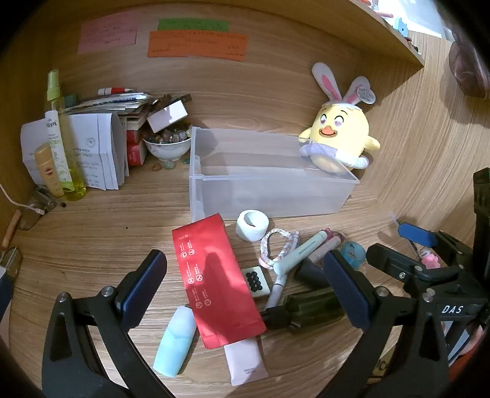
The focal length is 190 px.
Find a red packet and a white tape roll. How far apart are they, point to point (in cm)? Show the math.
Red packet: pixel (214, 282), depth ~ 15.1 cm
White tape roll: pixel (253, 225), depth ~ 24.7 cm
Offset across the image ~ 5.2 cm
Depth offset = 24.7 - 15.1 = 9.6 cm
Distance = sqrt(offset across the image**2 + depth offset**2) = sqrt(5.2**2 + 9.6**2) = 10.9 cm
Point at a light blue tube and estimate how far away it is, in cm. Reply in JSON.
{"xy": [176, 340], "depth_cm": 11.7}
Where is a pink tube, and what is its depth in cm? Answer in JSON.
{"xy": [245, 358], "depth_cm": 11.8}
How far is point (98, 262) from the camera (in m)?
0.165
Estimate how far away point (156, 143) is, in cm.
31.1
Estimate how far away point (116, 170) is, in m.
0.247
